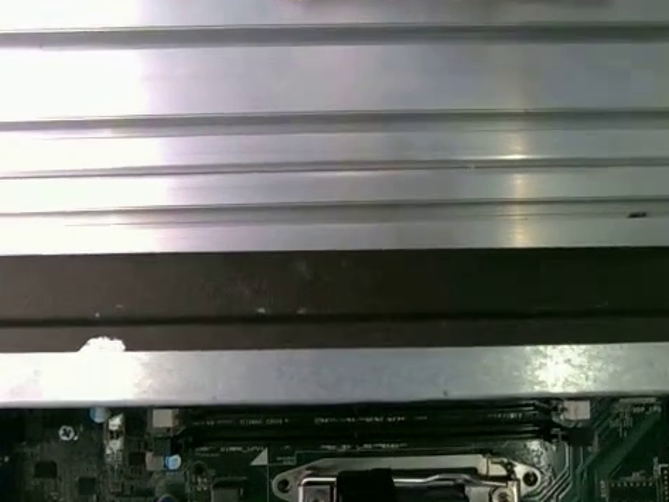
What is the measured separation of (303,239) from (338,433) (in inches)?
3.45

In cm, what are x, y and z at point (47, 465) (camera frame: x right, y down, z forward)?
(-10.8, 8.1, 20.6)

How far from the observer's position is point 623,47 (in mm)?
256

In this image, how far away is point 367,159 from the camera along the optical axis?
25.4 centimetres

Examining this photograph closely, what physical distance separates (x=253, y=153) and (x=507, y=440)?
160mm

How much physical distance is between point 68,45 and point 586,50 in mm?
230

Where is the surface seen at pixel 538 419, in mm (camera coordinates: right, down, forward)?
(77, 64, 210)

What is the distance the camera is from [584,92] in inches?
10.01

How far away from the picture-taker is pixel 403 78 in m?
0.25

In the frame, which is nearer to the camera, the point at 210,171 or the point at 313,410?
the point at 313,410

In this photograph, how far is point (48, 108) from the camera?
248mm

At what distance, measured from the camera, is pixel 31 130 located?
24.9 cm

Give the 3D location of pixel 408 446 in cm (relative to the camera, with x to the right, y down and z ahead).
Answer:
(2.8, 7.4, 21.0)

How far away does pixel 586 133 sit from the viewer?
257 millimetres

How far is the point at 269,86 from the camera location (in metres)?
0.25

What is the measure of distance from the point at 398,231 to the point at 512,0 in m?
0.12

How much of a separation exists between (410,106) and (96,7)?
145mm

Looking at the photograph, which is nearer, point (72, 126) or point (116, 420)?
point (116, 420)

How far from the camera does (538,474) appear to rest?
0.691ft

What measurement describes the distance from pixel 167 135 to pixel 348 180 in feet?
0.27

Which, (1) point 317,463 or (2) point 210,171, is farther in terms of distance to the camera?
(2) point 210,171
